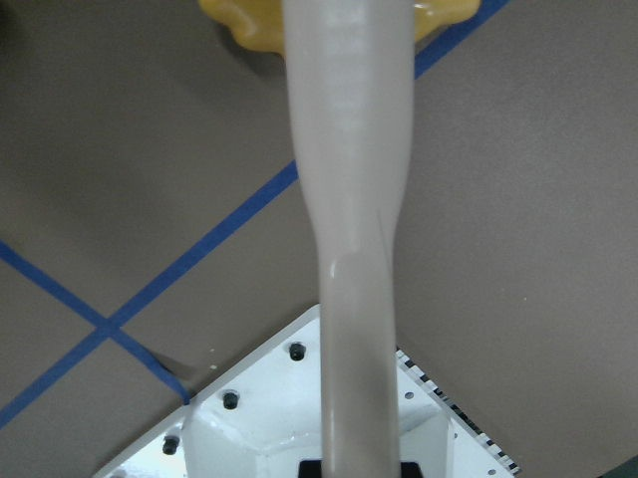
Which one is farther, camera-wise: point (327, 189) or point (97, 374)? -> Point (97, 374)
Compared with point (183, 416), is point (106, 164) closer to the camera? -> Yes
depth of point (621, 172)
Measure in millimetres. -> 283 mm
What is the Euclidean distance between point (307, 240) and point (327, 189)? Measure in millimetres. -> 157 mm
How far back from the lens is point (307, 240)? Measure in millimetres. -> 275 mm
